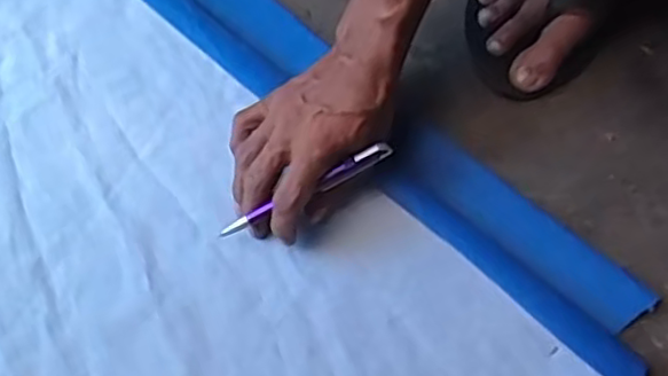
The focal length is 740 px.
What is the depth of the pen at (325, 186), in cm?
55.1
